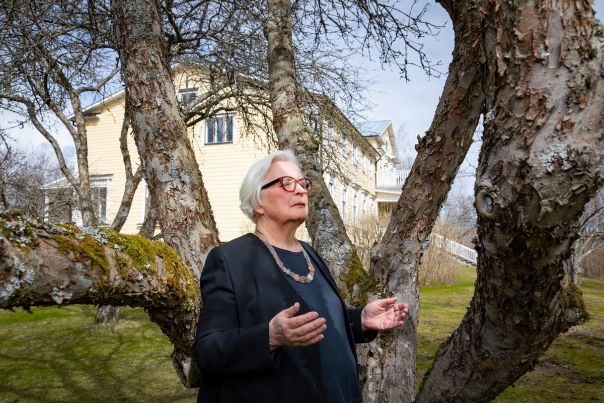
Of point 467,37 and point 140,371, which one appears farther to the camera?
point 140,371

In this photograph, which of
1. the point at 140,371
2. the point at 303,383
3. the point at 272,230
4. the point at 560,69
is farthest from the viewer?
the point at 140,371

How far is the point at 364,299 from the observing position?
248 centimetres

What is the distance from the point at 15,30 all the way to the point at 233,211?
11.9 m

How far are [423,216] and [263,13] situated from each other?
3.99m

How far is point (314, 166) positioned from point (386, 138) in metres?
31.5

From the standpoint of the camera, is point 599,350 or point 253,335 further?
point 599,350

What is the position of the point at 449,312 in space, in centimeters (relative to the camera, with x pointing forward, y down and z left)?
(1009, 259, -347)

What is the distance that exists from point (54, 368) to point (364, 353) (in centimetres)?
563

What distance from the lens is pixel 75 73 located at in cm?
680

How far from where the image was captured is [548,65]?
107 centimetres

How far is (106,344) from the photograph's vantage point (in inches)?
294

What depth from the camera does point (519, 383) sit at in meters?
5.44

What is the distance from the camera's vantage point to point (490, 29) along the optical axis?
1161 millimetres

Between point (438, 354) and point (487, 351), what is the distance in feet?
1.46

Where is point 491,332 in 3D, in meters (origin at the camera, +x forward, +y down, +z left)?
(1.62, 0.49, -0.71)

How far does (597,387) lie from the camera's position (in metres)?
5.12

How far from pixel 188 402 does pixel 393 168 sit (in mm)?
35789

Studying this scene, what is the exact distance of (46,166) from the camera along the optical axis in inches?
1078

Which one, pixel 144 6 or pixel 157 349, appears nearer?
pixel 144 6

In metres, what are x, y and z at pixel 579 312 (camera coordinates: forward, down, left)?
(1.87, 0.48, -1.21)

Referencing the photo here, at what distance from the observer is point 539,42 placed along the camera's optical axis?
1.07 m

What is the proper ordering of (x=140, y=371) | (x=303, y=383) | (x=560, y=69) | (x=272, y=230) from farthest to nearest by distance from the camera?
(x=140, y=371) → (x=272, y=230) → (x=303, y=383) → (x=560, y=69)
